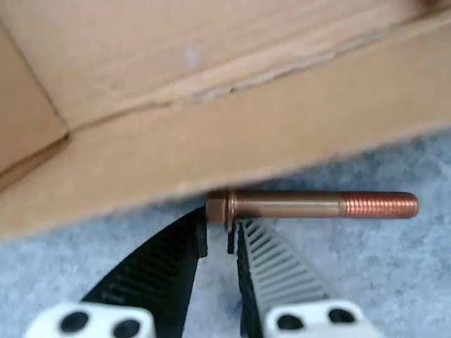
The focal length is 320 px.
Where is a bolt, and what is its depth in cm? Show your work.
Position in the image: (310, 205)
Endpoints: (206, 210), (418, 210)
Size in the image = 418 − 206 = 212 px
Physical size ≈ 7.0 cm
Depth = focal length × physical size ÷ size in the image = 320 × 7.0 ÷ 212 = 10.6 cm
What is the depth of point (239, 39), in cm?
9.3
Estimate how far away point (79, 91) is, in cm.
10.0
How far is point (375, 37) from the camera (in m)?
0.092
